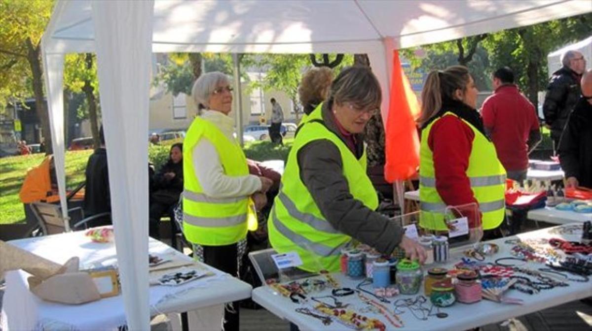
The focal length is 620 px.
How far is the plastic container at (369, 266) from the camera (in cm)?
227.0
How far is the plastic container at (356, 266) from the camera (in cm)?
229.3
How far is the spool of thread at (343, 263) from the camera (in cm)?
233.2
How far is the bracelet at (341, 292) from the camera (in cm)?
216.4
